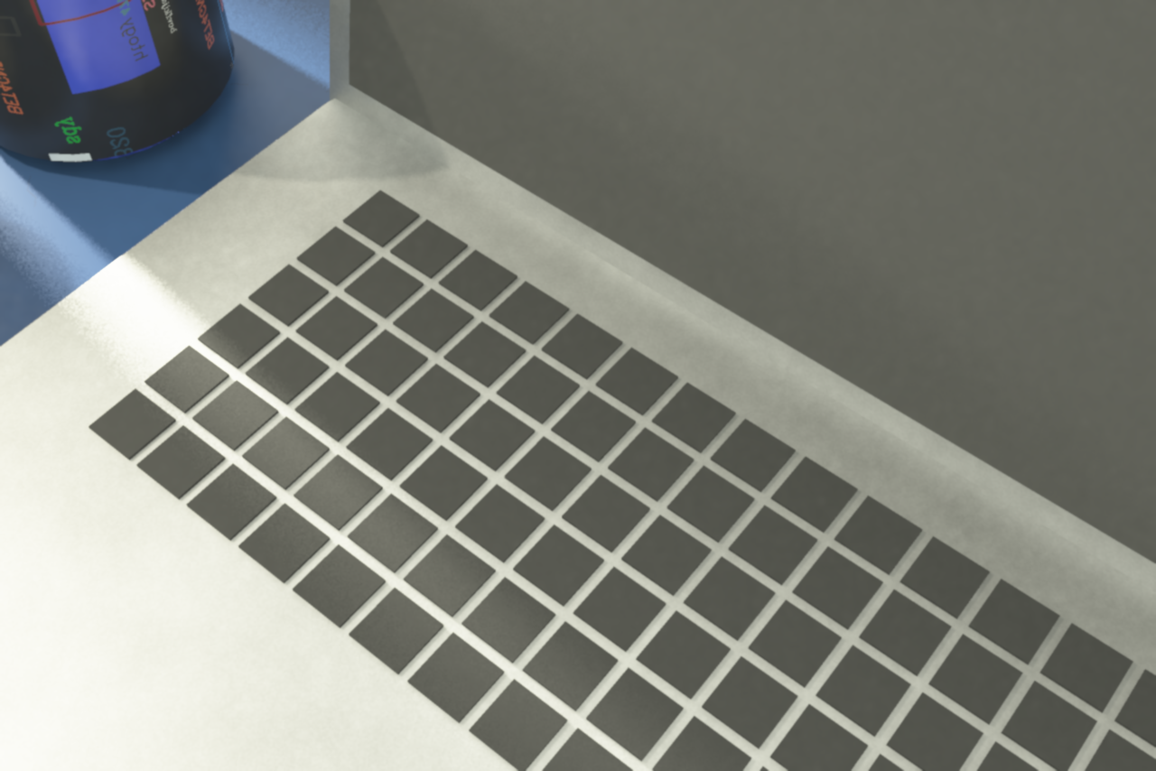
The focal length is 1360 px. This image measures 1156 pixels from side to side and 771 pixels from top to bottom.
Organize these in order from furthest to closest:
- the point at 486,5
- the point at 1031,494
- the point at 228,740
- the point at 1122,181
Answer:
the point at 486,5 → the point at 1031,494 → the point at 228,740 → the point at 1122,181

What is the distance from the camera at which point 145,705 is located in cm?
31.4

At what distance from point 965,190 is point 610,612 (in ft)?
0.422

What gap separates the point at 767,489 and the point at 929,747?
0.076 meters

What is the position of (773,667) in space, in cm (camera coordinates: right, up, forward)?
(4.6, -6.6, 32.1)

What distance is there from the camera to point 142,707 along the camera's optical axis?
0.314 meters

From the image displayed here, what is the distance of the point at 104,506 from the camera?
34.5cm

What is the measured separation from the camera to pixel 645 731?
12.22 inches

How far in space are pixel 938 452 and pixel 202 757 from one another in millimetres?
196

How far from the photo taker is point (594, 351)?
375mm

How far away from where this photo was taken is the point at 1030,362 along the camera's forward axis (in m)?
0.321

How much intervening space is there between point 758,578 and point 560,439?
0.064 m

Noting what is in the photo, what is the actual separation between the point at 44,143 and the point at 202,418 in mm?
121

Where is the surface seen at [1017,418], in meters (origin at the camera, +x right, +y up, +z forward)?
(0.107, -0.008, 0.332)

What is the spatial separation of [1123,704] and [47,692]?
0.818 ft

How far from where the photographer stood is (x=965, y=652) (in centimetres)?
32.3

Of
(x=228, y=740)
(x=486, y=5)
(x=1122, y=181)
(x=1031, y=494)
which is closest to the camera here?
(x=1122, y=181)

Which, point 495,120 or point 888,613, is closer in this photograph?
point 888,613

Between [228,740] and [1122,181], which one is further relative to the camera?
[228,740]

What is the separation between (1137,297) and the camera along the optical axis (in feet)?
0.969

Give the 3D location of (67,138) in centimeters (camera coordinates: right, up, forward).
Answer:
(-15.7, 7.6, 41.8)

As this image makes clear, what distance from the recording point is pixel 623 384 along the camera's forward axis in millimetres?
368

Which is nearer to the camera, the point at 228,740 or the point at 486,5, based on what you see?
the point at 228,740
